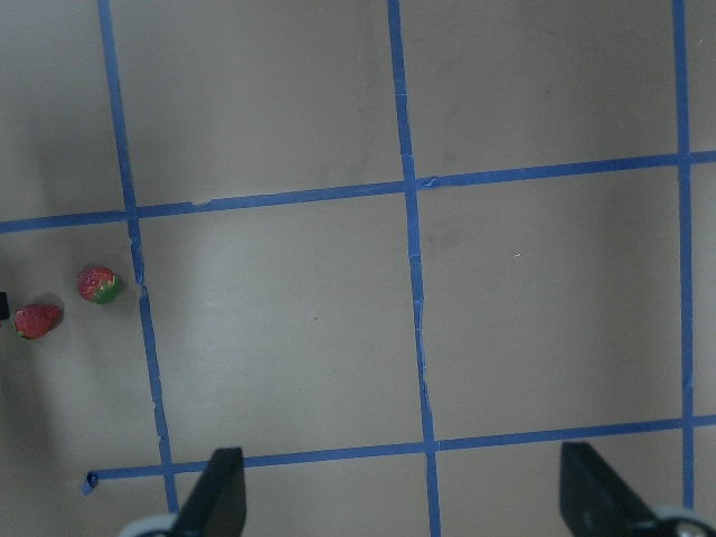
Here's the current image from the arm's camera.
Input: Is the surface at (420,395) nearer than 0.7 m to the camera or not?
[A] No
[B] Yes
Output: [B]
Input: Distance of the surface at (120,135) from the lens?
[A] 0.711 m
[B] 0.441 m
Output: [B]
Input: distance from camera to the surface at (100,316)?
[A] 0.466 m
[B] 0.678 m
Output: [A]
